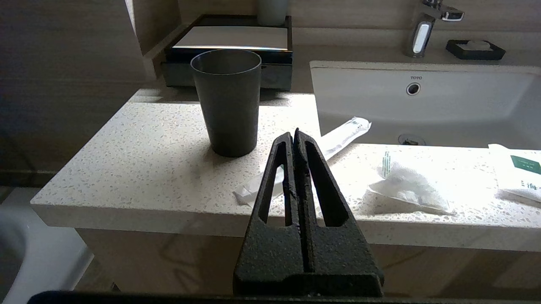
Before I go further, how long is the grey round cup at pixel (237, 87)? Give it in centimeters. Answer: Roughly 13 cm.
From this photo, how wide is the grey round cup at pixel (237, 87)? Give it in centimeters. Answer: Just about 7 cm.
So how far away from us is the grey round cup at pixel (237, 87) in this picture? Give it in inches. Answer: Roughly 12 in.
